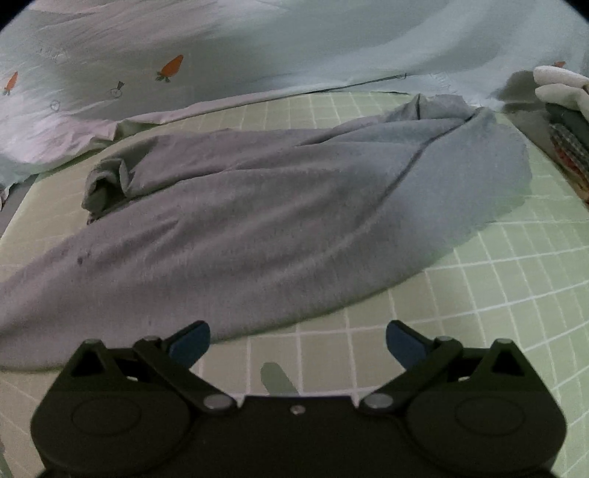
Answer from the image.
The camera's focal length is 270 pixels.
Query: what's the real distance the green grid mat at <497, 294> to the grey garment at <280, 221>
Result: 0.217 m
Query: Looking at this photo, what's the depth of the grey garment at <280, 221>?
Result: 0.259 m
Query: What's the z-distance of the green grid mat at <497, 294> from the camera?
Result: 0.202 m
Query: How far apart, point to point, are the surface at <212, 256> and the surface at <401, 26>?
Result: 0.471 m
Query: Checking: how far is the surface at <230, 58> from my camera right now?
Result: 0.362 m
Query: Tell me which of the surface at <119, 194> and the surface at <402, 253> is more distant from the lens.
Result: The surface at <119, 194>
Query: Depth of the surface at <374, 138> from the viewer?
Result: 0.318 m
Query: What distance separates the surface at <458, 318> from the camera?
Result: 0.195 m
